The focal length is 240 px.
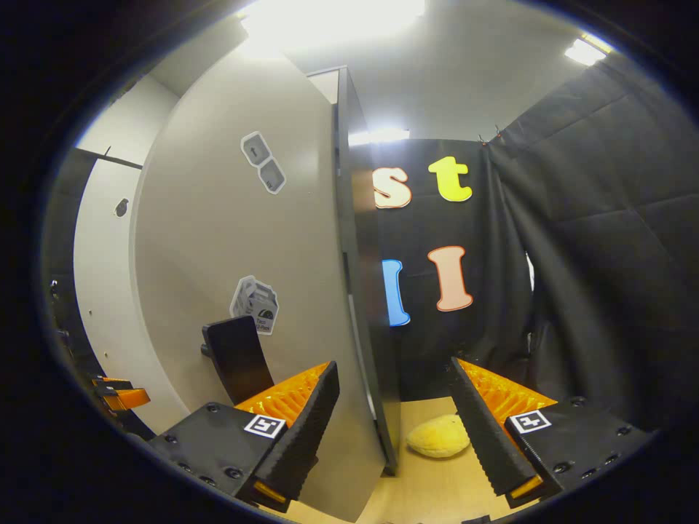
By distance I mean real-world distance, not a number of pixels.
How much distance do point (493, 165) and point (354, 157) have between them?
1021 millimetres

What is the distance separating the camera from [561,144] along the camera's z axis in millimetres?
441

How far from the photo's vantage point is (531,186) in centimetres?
66.1

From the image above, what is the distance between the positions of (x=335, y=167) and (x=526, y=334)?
98.5 centimetres

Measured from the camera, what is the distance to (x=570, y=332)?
1.529 ft

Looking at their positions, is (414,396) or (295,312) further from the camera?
(414,396)

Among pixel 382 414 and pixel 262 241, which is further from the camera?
pixel 382 414

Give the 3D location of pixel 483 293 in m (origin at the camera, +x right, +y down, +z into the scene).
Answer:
(0.593, 0.161, 0.900)

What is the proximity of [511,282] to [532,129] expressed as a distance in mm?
769

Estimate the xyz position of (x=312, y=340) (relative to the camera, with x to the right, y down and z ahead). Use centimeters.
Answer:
(-3.8, 8.5, 21.2)

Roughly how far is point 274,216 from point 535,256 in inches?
36.51

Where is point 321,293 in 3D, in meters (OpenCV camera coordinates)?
(-0.030, 0.038, 0.243)

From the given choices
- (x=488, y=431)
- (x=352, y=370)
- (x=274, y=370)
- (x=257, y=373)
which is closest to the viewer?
(x=488, y=431)

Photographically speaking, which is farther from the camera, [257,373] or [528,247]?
[528,247]

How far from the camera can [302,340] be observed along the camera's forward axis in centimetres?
19.6

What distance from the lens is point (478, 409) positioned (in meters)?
0.072

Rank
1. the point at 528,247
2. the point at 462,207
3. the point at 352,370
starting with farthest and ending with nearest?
the point at 462,207, the point at 528,247, the point at 352,370

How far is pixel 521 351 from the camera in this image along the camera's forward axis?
70.8 centimetres

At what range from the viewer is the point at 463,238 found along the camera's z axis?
0.945 metres

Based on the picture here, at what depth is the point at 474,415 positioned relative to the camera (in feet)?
0.246

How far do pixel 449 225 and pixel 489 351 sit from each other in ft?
2.270

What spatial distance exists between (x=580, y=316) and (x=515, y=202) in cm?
62.2

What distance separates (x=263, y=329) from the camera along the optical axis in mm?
156
